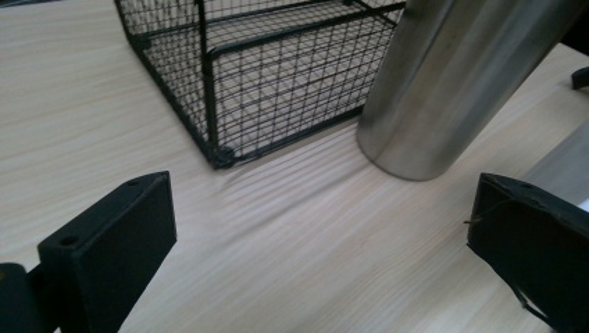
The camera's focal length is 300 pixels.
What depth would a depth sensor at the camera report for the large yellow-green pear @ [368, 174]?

not in view

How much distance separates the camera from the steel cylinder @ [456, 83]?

about 176 mm

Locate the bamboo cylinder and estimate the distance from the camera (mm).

bamboo cylinder not found

